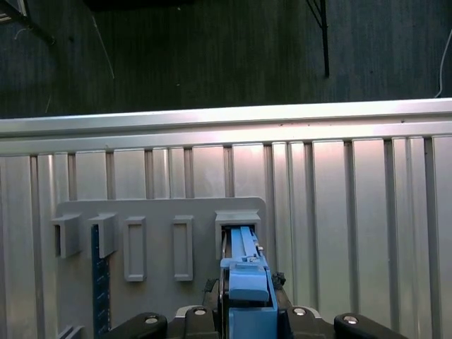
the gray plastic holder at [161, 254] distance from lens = 26.9 cm.
